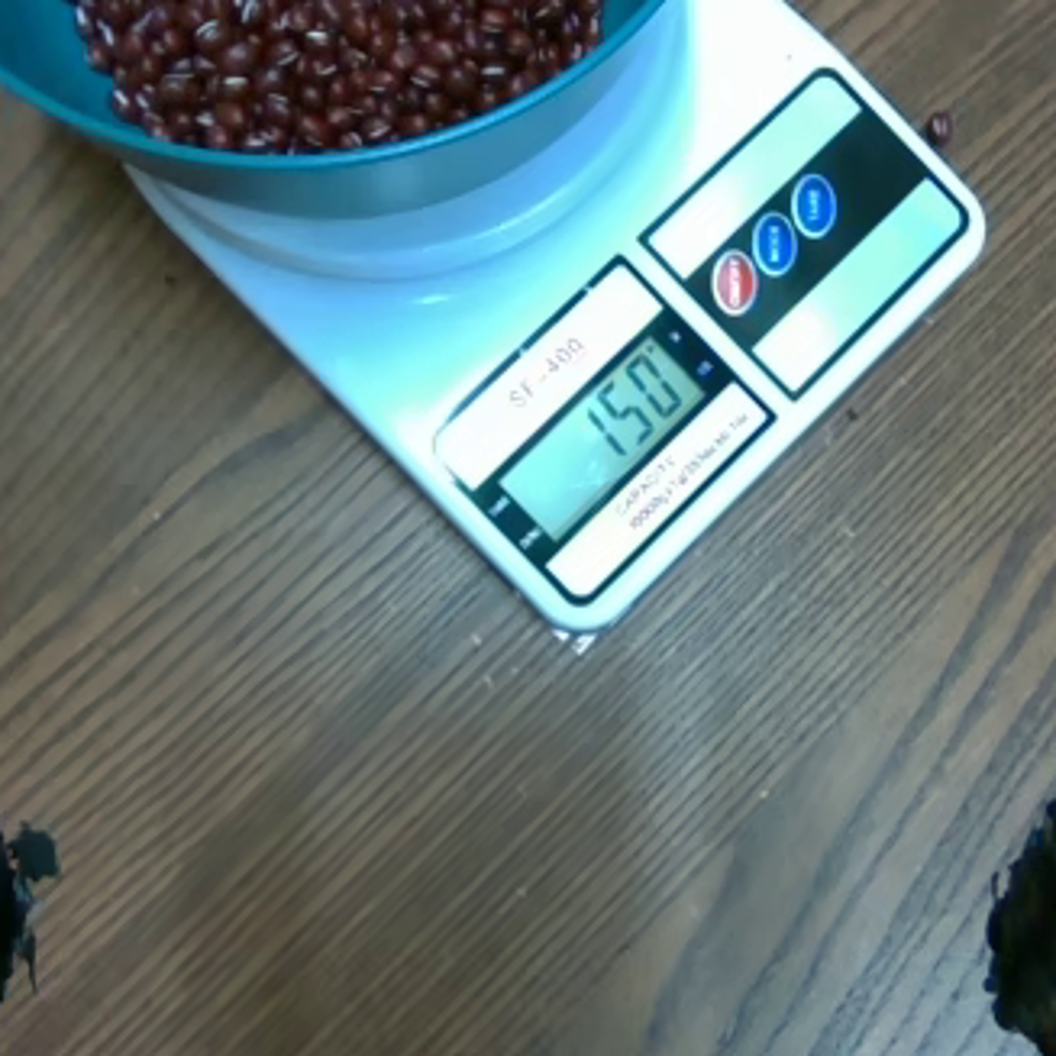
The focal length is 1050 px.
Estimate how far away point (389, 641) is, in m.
0.263
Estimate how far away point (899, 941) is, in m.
0.252
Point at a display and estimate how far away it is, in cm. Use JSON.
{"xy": [602, 437], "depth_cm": 25.3}
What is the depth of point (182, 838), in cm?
25.6
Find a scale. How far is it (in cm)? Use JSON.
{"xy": [586, 334], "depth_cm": 25.5}
